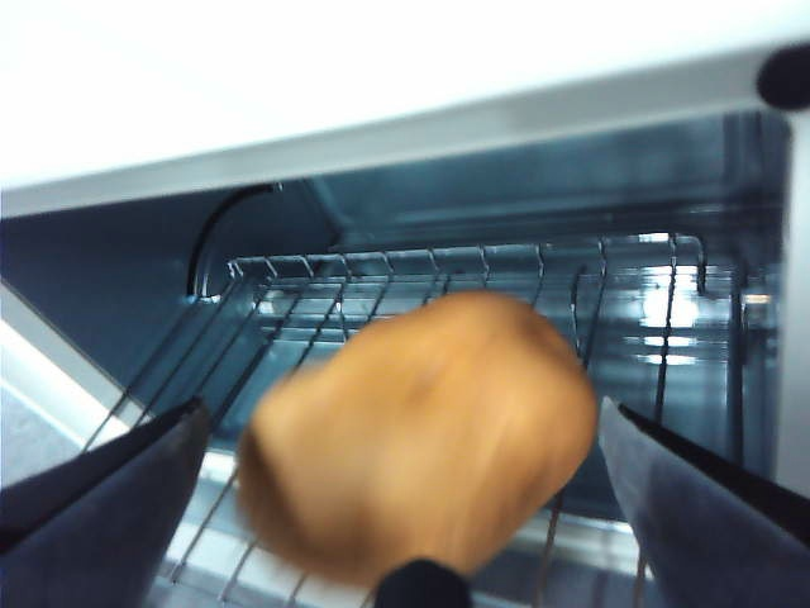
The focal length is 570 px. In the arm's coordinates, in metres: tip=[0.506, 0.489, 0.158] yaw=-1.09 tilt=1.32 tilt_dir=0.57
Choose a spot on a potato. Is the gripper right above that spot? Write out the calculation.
Potato: at (419, 430)
Spot straight below the gripper: (414, 412)
Gap right in the image ≈ 0.006 m
Gap up in the image ≈ -0.018 m
Image right, in the arm's axes = (cos(yaw), sin(yaw)) = (cos(-1.09), sin(-1.09)) = (0.462, -0.887)
Image up, in the arm's axes = (-sin(yaw), cos(yaw)) = (0.887, 0.462)
Move = gap right × image right + gap up × image up = 0.006 × (0.462, -0.887) + (-0.018) × (0.887, 0.462) = (-0.013, -0.014) m
New position = tip + move = (0.506, 0.489) + (-0.013, -0.014) = (0.493, 0.475) m
Distance to move = √((-0.013)² + (-0.014)²) = 0.019 m
Lined up (within 0.02 m)? 0.019 < 0.02, so yes
